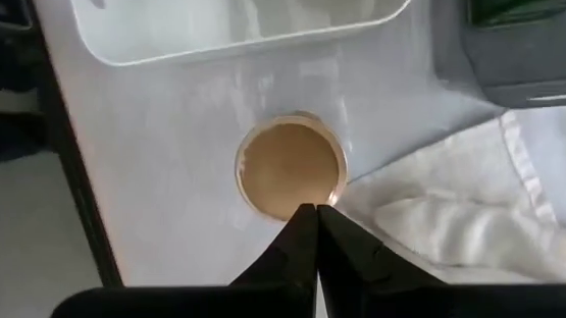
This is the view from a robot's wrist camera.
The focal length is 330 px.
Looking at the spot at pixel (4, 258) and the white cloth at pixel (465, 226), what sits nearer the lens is the white cloth at pixel (465, 226).
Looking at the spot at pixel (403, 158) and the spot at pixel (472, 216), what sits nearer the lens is the spot at pixel (472, 216).
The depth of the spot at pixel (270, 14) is 259 mm.
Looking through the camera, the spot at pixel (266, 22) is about 260 mm away.
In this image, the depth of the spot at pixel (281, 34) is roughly 261 mm.
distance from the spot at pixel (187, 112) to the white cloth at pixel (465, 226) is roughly 232 mm
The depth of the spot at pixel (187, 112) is 282 mm.
